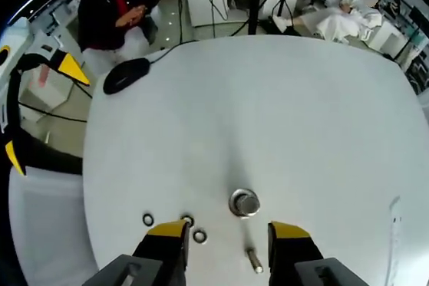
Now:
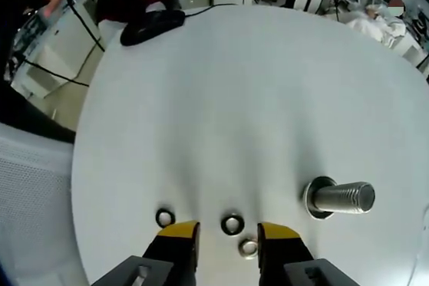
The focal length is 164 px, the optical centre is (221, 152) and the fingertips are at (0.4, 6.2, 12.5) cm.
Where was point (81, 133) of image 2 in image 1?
[87, 167]
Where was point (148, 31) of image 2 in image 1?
[125, 81]
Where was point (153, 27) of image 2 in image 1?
[127, 77]
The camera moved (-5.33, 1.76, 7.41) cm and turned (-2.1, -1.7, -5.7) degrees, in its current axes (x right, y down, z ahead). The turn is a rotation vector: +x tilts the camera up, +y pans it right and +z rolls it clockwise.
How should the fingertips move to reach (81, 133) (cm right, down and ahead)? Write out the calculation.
In image 1: (87, 167)
Lens distortion: too large to triangulate
Depth ≈ 15.2 cm
Right of the camera ≈ -17.9 cm
Down from the camera ≈ -2.5 cm
Offset = (right, down, depth) - fingertips = (-17.9, -2.5, 15.2) - (0.4, 6.2, 12.5) = (-18.3, -8.7, 2.7) cm
Is that point where the fingertips would close? no
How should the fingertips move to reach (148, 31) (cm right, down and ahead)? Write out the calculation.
In image 1: (125, 81)
Lens distortion: too large to triangulate
Depth ≈ 17.0 cm
Right of the camera ≈ -10.5 cm
Down from the camera ≈ -17.5 cm
Offset = (right, down, depth) - fingertips = (-10.5, -17.5, 17.0) - (0.4, 6.2, 12.5) = (-10.9, -23.7, 4.5) cm
Is that point where the fingertips would close? no
